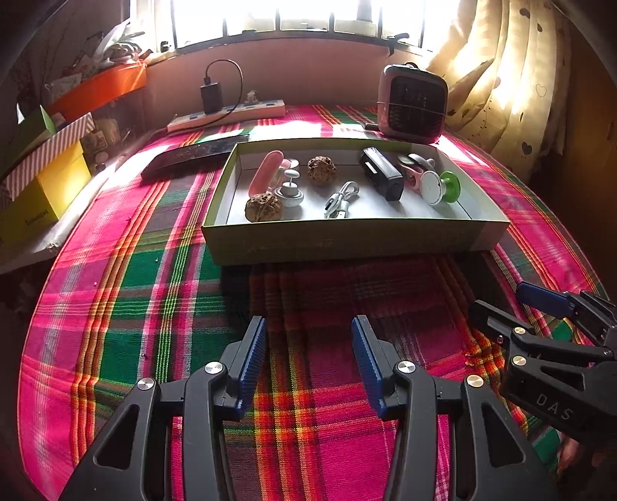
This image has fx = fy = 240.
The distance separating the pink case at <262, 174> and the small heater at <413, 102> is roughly 29 centimeters.
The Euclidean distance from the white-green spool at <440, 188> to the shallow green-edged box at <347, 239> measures 12 centimeters.
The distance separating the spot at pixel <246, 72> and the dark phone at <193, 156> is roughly 40 centimeters.
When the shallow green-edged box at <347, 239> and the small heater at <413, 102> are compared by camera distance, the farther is the small heater.
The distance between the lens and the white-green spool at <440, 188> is 19 centimeters.
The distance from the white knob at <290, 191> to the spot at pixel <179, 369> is 16 centimeters.
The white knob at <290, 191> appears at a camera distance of 19 centimeters.
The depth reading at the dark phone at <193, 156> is 27 centimeters.
